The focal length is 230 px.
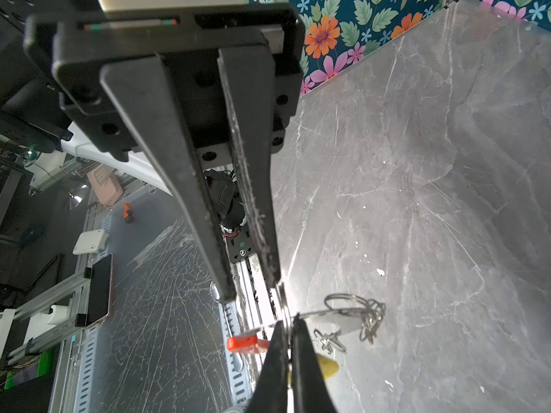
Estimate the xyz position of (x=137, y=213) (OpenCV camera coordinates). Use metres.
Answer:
(-0.412, 0.020, 0.725)

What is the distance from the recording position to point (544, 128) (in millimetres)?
372

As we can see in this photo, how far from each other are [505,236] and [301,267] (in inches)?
13.06

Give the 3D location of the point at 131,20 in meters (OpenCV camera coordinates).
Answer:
(-0.050, -0.061, 0.082)

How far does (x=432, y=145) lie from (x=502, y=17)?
0.374m

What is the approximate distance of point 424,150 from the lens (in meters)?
0.446

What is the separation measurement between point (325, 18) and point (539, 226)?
61.7 cm

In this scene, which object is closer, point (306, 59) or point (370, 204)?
point (370, 204)

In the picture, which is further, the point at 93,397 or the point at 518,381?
the point at 93,397

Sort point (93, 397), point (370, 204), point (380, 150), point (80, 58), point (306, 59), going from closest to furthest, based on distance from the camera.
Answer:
point (80, 58) < point (370, 204) < point (380, 150) < point (93, 397) < point (306, 59)

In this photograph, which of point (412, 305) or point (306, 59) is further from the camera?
point (306, 59)

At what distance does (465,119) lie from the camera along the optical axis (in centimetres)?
43.5

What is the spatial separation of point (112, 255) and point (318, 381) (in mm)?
775

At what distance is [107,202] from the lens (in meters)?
0.788

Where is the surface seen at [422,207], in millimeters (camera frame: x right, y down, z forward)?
(267, 2, 406)

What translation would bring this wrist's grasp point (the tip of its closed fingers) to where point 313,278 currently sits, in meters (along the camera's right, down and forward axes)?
(0.070, 0.079, 0.342)

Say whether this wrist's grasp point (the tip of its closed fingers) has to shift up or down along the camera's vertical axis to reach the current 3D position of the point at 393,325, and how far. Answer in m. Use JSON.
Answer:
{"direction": "down", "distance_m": 0.126}

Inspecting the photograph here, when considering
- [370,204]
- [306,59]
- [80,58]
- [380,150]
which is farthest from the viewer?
[306,59]

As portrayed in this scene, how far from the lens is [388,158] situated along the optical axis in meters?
0.471

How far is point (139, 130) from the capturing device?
73mm

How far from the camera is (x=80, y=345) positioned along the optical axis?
603 millimetres

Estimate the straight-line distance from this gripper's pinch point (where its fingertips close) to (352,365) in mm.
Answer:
341

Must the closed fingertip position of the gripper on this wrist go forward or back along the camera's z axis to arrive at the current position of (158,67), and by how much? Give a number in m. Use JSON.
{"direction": "back", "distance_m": 0.019}

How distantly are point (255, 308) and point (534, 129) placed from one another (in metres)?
0.591

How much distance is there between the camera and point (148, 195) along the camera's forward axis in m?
0.738

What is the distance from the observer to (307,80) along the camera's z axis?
2.298ft

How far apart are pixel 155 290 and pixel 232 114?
60.1 centimetres
